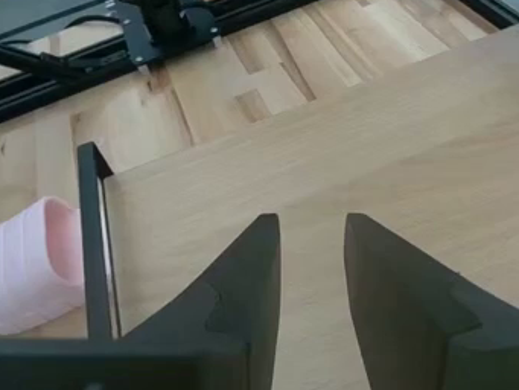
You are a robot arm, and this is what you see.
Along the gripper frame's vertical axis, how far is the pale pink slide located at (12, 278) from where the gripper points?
Down 19.7 cm.

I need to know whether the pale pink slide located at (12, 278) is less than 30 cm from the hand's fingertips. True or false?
False.

